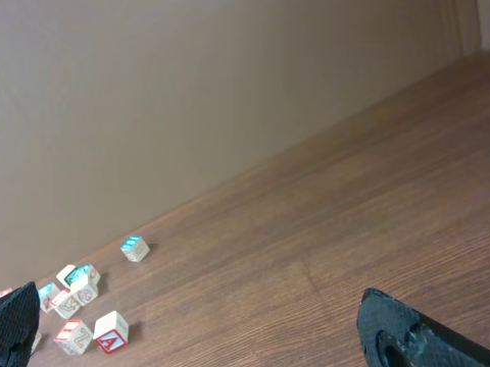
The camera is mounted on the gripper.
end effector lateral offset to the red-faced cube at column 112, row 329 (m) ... left by 0.100
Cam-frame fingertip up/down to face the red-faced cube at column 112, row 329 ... down
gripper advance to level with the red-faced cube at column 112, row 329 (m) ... 0.200
